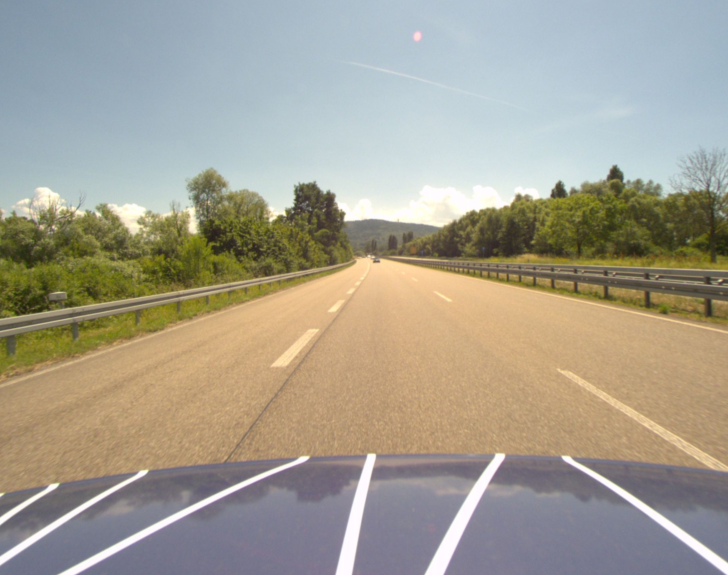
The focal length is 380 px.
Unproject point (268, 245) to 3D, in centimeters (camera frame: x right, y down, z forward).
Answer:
(-792, -352, 3139)

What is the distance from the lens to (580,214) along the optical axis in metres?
52.2

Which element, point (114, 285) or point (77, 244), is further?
point (77, 244)

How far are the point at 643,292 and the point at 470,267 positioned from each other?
20.4 metres

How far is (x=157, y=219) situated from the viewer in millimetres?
58778

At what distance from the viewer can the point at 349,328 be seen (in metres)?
9.15

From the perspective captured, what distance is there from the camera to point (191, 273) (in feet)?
63.2

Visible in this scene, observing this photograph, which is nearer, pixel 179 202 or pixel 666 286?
pixel 666 286

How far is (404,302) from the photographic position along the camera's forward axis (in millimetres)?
13344

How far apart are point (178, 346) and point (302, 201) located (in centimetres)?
5302

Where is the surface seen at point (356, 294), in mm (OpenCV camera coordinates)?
(-360, 302, 17870)

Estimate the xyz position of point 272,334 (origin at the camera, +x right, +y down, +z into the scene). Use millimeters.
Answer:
(-2126, 1086, 8997)

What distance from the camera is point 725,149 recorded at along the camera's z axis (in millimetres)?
27534

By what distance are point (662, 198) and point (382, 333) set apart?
94.3 metres

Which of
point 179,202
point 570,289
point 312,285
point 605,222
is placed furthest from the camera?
point 179,202

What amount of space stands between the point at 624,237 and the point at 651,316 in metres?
68.5

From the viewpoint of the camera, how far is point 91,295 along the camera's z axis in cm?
1222

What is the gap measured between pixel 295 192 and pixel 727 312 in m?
54.8

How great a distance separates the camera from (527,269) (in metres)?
20.1

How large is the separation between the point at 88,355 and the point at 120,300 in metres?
6.83

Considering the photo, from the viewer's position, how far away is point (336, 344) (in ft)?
25.2

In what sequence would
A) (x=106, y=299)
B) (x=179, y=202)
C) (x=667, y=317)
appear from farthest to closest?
(x=179, y=202), (x=106, y=299), (x=667, y=317)

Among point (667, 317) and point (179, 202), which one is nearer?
point (667, 317)
